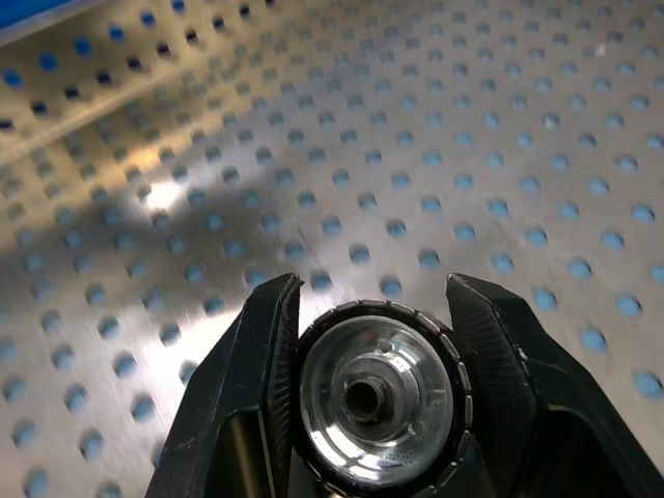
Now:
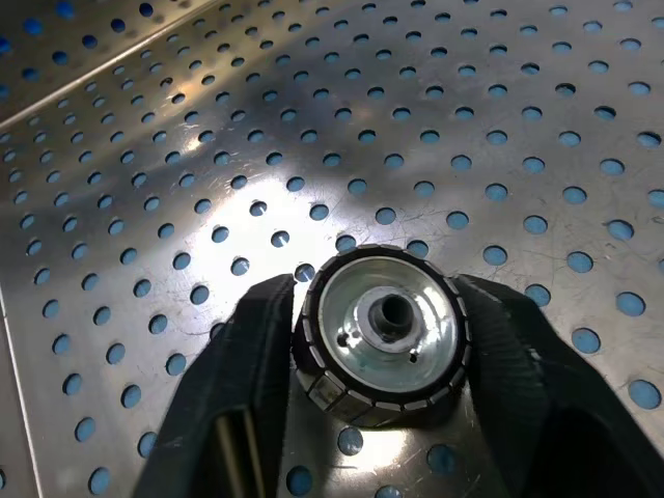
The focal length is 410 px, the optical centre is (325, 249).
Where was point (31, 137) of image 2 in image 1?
out of view
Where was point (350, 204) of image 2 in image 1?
hidden
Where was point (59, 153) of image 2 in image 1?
out of view
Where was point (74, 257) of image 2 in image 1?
out of view
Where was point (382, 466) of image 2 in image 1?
out of view
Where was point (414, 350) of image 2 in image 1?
moved
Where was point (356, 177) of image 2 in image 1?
hidden
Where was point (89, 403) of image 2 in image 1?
out of view
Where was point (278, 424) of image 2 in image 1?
on the gripper
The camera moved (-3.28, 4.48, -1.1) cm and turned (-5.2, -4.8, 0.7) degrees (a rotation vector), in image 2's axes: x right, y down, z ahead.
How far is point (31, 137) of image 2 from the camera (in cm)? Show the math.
Match in image 1: out of view, so can't triangulate
Depth by eye ≈ 19.0 cm
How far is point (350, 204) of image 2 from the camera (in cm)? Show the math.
Match in image 1: hidden, so can't triangulate
Depth by eye ≈ 14.1 cm
